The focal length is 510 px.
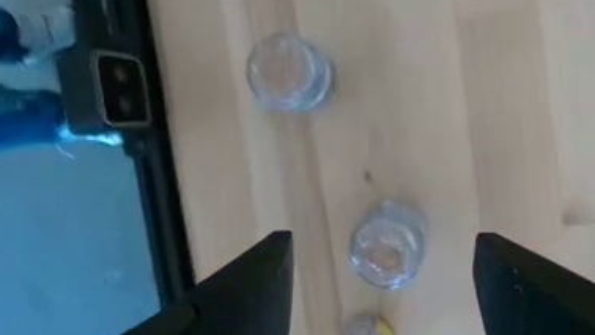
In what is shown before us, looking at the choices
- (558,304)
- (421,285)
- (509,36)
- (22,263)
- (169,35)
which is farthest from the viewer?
(22,263)

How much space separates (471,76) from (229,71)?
15.1 cm

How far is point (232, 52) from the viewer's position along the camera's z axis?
33.0 cm

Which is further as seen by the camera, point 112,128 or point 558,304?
point 112,128

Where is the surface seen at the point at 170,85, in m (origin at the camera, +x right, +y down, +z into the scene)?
(-0.082, -0.054, 0.344)

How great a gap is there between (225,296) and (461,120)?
0.252 m

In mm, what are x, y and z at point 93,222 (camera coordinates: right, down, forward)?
(-384, 105, 1003)

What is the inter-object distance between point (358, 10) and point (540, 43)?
10.8 centimetres

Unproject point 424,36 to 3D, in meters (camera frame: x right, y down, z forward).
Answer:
(0.076, -0.078, 0.299)

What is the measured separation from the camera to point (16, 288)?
1076 millimetres

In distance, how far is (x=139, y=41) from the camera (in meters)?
0.336

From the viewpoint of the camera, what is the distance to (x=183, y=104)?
0.343m

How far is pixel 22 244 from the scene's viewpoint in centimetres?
105.8

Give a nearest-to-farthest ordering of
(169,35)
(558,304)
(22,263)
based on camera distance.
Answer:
(558,304) < (169,35) < (22,263)

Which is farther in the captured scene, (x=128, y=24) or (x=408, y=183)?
(x=128, y=24)

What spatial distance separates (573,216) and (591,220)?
0.033 ft

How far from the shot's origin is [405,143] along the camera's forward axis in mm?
308

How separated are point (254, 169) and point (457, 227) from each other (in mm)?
133

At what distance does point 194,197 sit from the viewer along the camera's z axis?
347 millimetres

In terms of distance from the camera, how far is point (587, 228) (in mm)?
285

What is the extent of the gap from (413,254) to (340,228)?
7.0 cm

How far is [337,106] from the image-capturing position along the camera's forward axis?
316 mm

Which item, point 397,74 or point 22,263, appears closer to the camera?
point 397,74
